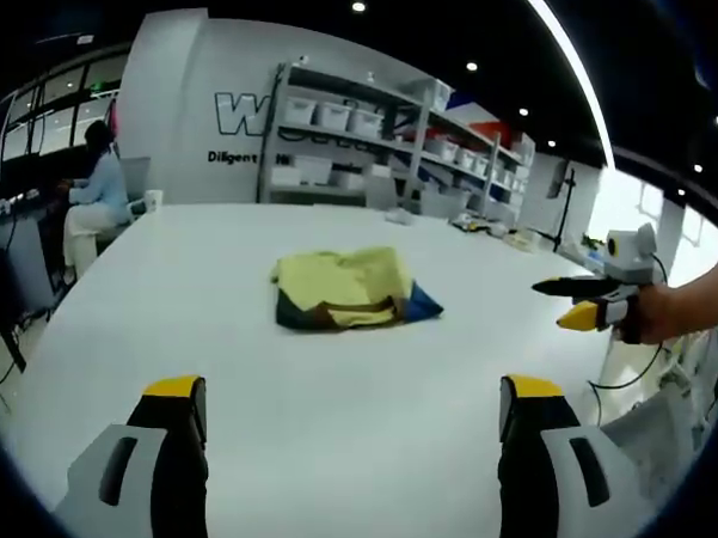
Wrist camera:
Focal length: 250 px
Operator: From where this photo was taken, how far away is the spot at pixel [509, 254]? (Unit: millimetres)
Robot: 1027 millimetres
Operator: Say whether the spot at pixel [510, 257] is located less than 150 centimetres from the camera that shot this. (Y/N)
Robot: Y
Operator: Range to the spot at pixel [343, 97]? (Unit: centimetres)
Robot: 242.3 centimetres
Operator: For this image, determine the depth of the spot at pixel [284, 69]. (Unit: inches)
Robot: 60.7 inches
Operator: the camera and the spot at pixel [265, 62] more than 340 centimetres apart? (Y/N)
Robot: N
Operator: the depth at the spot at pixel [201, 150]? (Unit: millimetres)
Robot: 1954 millimetres
